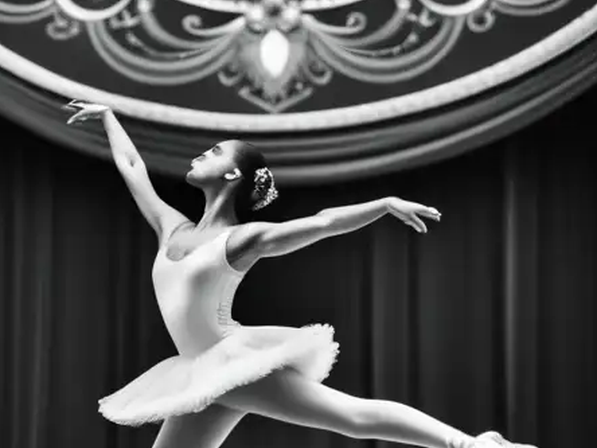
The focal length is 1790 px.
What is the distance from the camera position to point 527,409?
1090 cm

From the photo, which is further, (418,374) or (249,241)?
(418,374)

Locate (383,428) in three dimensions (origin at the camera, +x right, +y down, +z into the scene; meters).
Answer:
(0.18, 0.43, 3.76)

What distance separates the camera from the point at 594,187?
36.7ft

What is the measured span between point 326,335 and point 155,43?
655cm

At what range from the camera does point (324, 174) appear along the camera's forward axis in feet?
34.4

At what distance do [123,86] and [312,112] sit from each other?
1100mm

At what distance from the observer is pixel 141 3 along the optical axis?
10.3 m

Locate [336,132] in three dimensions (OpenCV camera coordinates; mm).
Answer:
(223, -532, 10453)

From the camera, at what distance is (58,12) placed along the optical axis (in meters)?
10.2

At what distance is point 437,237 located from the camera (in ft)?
37.3

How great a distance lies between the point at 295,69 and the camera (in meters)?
10.4

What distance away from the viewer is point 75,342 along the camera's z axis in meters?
11.3

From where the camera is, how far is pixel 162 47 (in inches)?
406

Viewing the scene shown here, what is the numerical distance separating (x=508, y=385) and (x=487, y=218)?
112 centimetres

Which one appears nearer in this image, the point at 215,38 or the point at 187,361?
the point at 187,361

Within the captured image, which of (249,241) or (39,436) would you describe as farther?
(39,436)

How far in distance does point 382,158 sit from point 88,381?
2.39m

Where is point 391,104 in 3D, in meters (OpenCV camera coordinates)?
(0.53, -0.68, 10.22)

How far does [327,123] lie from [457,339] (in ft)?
5.83

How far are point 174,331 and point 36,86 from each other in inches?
253
